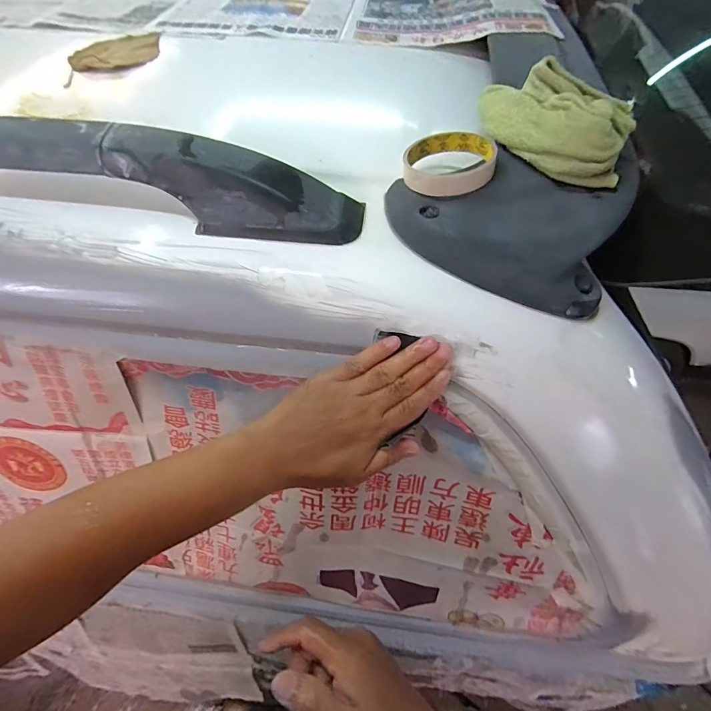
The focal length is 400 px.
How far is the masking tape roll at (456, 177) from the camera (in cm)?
37.3
